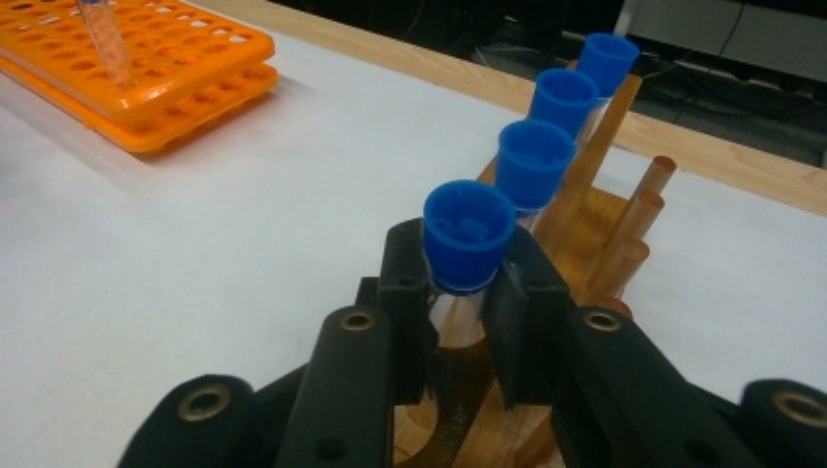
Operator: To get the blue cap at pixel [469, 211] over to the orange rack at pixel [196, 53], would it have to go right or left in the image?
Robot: left
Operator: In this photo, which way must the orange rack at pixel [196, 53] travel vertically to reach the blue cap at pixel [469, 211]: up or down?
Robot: down
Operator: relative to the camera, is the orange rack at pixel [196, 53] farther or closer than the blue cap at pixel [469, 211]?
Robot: farther
